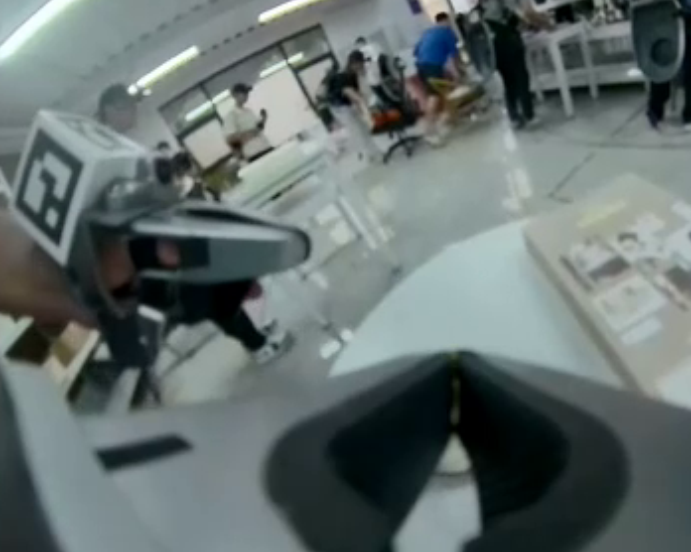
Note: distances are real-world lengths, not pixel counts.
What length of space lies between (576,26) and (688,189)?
1.925 m

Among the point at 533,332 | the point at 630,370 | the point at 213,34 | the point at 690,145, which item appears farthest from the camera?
the point at 213,34

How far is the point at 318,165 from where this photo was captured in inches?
54.47

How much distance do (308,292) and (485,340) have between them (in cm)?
185.9

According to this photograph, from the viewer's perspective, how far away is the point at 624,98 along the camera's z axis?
1.453 metres

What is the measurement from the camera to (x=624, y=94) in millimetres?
1482

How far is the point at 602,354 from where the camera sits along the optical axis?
0.628 ft

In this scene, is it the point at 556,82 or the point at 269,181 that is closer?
the point at 269,181

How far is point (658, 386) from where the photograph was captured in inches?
4.91

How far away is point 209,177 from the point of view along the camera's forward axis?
576.5 centimetres

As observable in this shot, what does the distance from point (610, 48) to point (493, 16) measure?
1767 millimetres

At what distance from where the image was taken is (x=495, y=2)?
1.419 m

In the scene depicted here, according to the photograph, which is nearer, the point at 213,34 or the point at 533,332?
the point at 533,332

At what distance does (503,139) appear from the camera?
84.27 inches

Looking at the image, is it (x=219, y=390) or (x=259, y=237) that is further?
(x=219, y=390)

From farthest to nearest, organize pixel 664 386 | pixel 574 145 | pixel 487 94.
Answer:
1. pixel 487 94
2. pixel 574 145
3. pixel 664 386

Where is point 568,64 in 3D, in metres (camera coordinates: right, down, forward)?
(2.390, -2.371, 2.128)

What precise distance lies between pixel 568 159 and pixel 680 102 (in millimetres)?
1124

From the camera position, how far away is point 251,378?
1823 millimetres

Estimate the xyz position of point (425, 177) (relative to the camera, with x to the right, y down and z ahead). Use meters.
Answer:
(0.674, -0.854, 2.440)

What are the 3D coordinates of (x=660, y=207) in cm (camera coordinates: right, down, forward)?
(31.2, -5.4, 18.4)

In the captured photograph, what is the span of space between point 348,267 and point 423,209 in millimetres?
666

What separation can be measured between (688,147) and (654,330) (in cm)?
182.4
